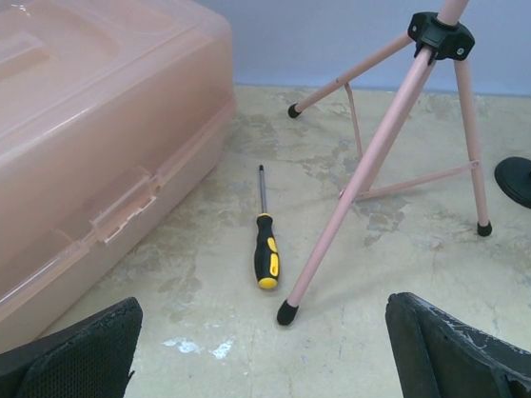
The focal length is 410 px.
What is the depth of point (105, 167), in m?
0.341
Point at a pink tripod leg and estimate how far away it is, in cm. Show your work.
Position in the image: (410, 89)
Edges: (282, 325), (430, 51)
Apparent span = √((430 − 282)² + (325 − 51)²) = 311 px
Real span ≈ 30.8 cm
Distance = focal length × real span / apparent span = 410 × 30.8 / 311 = 40.6 cm
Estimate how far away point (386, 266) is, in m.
0.536
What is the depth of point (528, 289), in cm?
55.9
